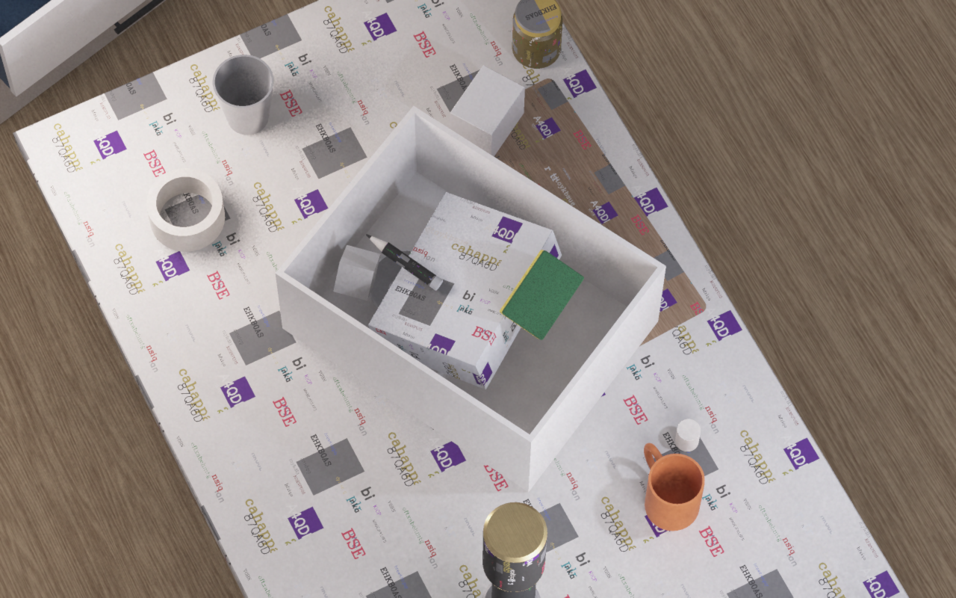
1. Tell me the distance from the viewpoint to the box near (467, 291).
Options: 7.0 m | 3.8 m
3.8 m
2. Is the spot at pixel (209, 38) located more distant from the camera compared to the spot at pixel (497, 239)?
Options: Yes | No
Yes
3. depth of the marker near (407, 263)
Options: 10.5 m | 2.3 m | 3.8 m | 6.3 m
3.8 m
4. How much distance separates the camera from the cup near (244, 93)?
Options: 4.1 m | 0.6 m | 2.1 m | 1.1 m
4.1 m
